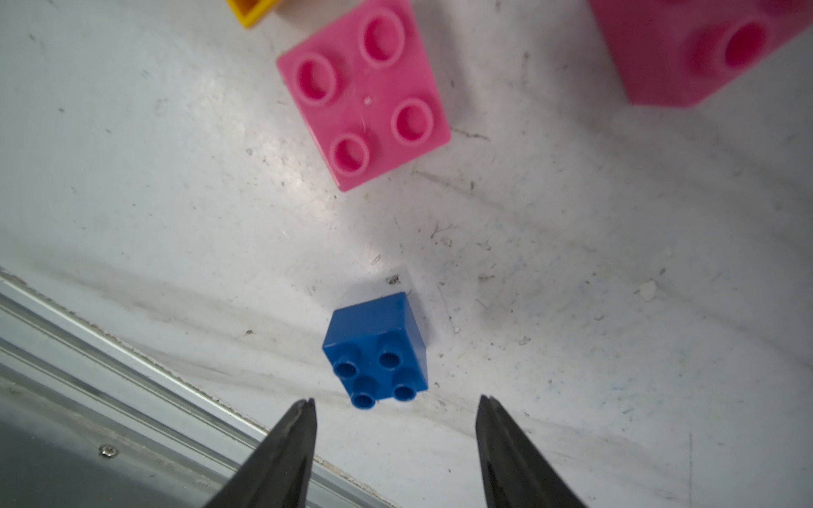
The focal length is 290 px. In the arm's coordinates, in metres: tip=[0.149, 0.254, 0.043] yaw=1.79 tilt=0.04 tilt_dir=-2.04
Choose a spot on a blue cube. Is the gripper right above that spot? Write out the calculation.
Blue cube: at (377, 348)
Spot straight below the gripper: (397, 393)
Gap right in the picture ≈ -0.007 m
Gap up in the picture ≈ 0.020 m
Picture right, in the arm's axes = (cos(yaw), sin(yaw)) = (cos(1.79), sin(1.79)) = (-0.217, 0.976)
Picture up, in the arm's axes = (-sin(yaw), cos(yaw)) = (-0.976, -0.217)
Move = gap right * picture right + gap up * picture up = -0.007 * (-0.217, 0.976) + 0.020 * (-0.976, -0.217) = (-0.018, -0.011) m
New position = tip + move = (0.149, 0.254) + (-0.018, -0.011) = (0.131, 0.243) m
Length of the move = sqrt((-0.018)^2 + (-0.011)^2) = 0.021 m
Lined up (within 0.02 m)? 0.021 >= 0.02, so no
